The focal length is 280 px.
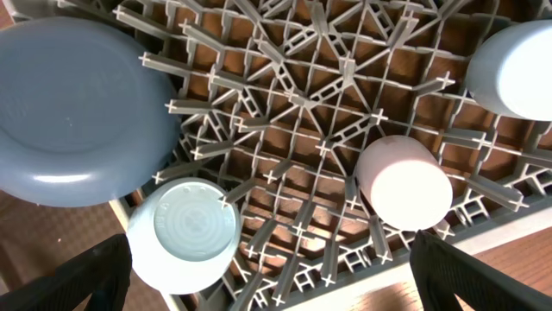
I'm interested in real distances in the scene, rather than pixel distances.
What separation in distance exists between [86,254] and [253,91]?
0.894 ft

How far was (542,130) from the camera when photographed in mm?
255

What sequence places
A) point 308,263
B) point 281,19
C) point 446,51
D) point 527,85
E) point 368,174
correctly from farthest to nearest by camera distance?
1. point 308,263
2. point 281,19
3. point 446,51
4. point 368,174
5. point 527,85

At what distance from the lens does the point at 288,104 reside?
323mm

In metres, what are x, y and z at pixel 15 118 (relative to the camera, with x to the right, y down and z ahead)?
(-0.220, -0.030, 0.237)

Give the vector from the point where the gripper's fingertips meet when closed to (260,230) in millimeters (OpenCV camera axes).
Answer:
(-13, 47, 206)

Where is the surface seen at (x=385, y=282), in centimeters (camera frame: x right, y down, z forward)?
(12.2, 13.9, 30.3)

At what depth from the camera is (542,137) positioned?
26.1cm

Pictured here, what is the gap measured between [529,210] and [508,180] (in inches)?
1.24

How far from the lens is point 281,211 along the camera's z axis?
34.8cm

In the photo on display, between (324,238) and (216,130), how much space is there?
180 mm

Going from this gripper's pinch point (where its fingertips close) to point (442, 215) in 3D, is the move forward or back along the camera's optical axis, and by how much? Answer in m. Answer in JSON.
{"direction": "forward", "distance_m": 0.109}

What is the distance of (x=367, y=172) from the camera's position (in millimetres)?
242

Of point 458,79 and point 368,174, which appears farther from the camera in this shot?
point 458,79

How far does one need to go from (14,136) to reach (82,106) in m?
0.056

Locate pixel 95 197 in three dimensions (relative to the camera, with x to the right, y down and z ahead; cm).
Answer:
(-17.3, 4.2, 27.1)

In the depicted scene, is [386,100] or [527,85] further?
[386,100]

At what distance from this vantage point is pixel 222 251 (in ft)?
0.892

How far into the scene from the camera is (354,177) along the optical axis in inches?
11.84

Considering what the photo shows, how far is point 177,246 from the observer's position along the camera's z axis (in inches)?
10.04

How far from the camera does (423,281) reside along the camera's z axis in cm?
8.9

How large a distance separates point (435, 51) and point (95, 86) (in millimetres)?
327

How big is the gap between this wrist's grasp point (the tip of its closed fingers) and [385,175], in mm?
145

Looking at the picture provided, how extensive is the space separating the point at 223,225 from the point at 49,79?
0.211 metres

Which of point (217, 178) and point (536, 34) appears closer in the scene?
point (536, 34)

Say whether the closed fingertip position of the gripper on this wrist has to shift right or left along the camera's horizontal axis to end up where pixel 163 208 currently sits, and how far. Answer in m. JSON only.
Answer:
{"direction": "left", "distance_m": 0.104}

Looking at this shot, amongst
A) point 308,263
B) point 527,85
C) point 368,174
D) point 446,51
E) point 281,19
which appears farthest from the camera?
point 308,263
